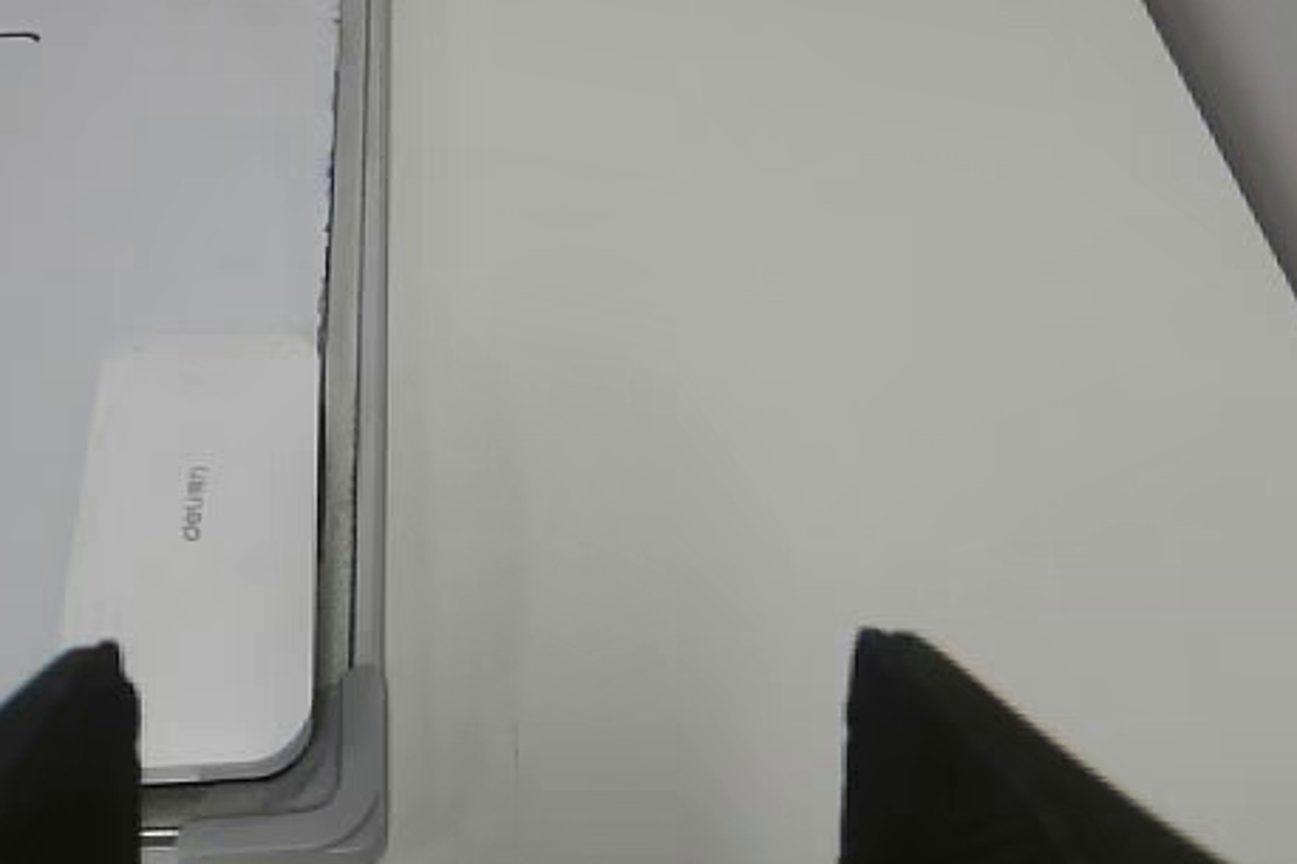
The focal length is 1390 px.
Edge to edge, how wide is the eraser at pixel x=202, y=545? Reply in plain English. Answer: roughly 2.6 inches
What's the range from the camera to the eraser at pixel x=202, y=545? Reply in plain English. Answer: About 14.1 inches from the camera.
